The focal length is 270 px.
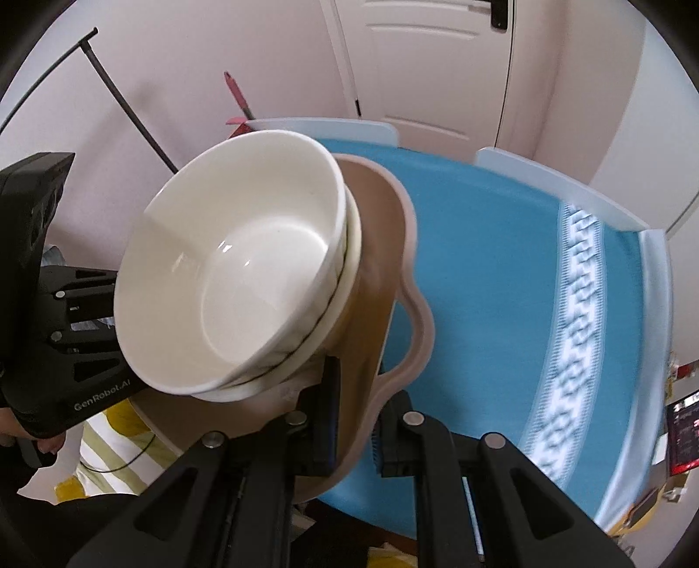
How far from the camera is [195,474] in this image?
0.06 m

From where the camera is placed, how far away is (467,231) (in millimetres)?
218

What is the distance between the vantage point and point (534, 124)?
70.0 cm

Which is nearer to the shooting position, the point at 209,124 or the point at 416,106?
the point at 209,124

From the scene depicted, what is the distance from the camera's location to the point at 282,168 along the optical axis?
0.13 meters

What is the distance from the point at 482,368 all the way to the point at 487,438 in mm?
120

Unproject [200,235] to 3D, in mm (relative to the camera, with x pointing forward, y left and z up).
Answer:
(148, 94, 40)

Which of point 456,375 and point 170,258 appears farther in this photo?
point 456,375

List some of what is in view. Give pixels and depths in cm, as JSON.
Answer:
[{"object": "blue table", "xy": [480, 271], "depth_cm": 20.3}]

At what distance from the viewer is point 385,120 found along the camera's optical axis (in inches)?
42.40

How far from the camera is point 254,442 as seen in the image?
7.3 centimetres

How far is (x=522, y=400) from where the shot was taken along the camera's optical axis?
0.16 meters

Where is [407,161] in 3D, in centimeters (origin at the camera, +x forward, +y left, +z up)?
(26.2, -6.3, 14.9)

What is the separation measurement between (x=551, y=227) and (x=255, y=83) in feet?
2.88

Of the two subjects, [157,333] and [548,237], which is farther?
[548,237]

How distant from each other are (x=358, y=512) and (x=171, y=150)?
31.43 inches

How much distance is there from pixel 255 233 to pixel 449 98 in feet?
3.67

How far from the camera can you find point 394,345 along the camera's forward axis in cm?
19.7
